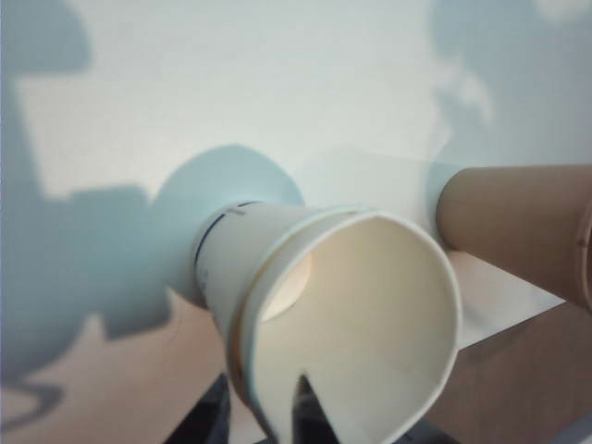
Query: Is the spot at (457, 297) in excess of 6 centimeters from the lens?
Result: yes
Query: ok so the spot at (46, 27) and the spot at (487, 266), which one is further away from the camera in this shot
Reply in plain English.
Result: The spot at (487, 266) is more distant.
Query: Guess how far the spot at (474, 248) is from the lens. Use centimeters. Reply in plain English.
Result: Roughly 24.3 centimeters from the viewpoint.
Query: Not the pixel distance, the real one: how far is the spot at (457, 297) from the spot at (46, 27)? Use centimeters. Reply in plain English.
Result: About 17.7 centimeters.
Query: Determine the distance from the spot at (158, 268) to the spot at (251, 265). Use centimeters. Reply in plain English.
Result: Around 8.1 centimeters.
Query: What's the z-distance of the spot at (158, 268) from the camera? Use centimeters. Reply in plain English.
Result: Roughly 19.0 centimeters from the viewpoint.
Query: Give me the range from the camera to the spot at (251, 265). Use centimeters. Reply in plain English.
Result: 12.6 centimeters, roughly.
